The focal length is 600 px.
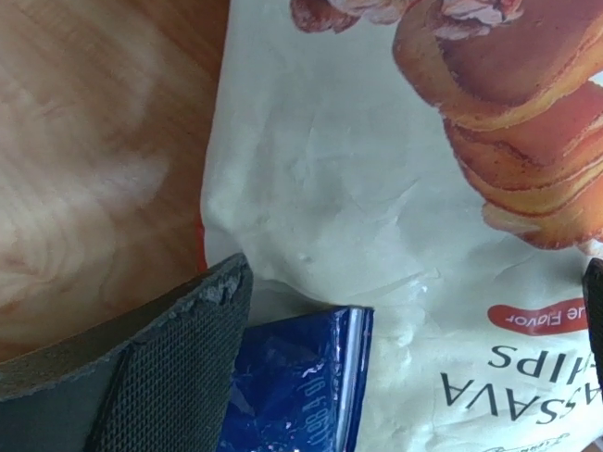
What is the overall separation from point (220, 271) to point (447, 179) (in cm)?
5.4

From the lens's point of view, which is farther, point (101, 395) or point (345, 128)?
point (345, 128)

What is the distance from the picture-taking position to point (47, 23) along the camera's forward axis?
14.0 cm

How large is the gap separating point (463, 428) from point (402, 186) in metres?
0.08

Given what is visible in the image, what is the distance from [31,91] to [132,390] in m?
0.08

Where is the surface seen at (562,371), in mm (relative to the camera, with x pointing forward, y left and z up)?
(149, -68, -38)

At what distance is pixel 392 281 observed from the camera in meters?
0.14

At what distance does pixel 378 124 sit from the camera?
114 millimetres

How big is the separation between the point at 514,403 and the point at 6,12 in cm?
15.0

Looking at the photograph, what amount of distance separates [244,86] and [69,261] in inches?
3.24

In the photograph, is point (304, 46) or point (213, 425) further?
point (213, 425)

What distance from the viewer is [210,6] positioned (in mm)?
149

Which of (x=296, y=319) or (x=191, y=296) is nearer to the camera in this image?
(x=191, y=296)

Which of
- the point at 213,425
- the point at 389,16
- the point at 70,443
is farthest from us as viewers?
the point at 213,425

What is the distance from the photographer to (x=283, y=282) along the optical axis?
144 millimetres

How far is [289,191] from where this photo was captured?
4.98 inches

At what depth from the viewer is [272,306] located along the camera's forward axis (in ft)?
0.50

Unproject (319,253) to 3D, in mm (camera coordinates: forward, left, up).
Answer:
(132, -4, -6)

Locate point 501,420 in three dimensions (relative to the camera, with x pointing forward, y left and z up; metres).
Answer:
(0.157, -0.054, -0.052)

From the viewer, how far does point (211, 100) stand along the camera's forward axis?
162mm

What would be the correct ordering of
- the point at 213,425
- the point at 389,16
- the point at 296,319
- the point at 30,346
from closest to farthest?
the point at 389,16
the point at 213,425
the point at 296,319
the point at 30,346

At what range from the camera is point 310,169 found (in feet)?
0.40

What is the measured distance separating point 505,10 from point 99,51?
0.09m
